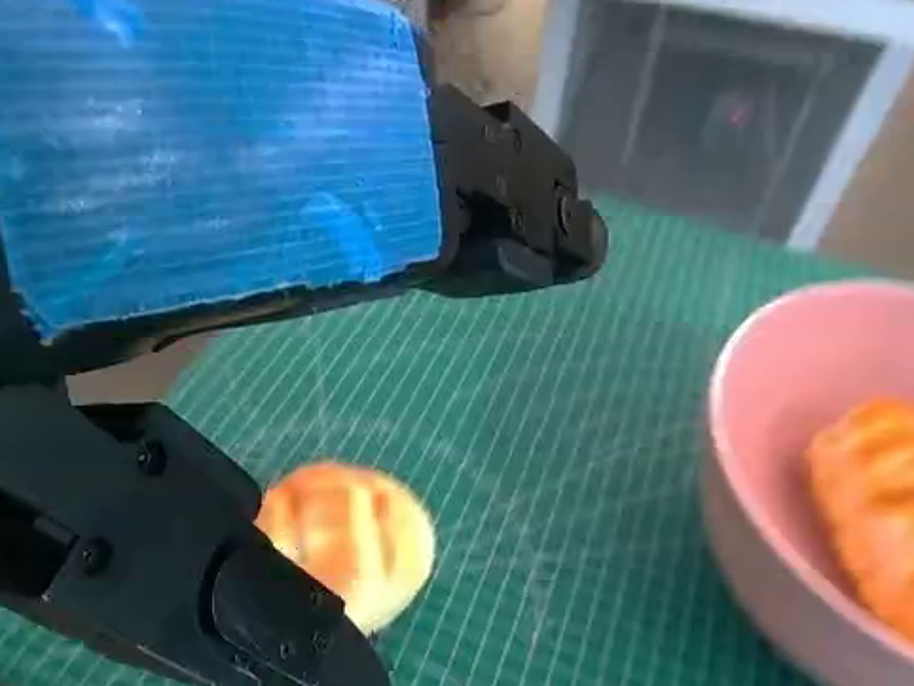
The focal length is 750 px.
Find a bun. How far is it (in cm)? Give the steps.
Position in the image: (344, 522)
Endpoints: (295, 472), (415, 590)
Size in pixels = √((415 − 295)² + (590 − 472)²) = 168 px
True size ≈ 6.6 cm
Depth = focal length × true size / size in pixels = 750 × 6.6 / 168 = 29.5 cm
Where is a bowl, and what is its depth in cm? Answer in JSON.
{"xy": [829, 349], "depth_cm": 34.2}
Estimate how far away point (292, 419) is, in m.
0.372
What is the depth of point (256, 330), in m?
0.411
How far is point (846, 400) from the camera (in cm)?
35.5
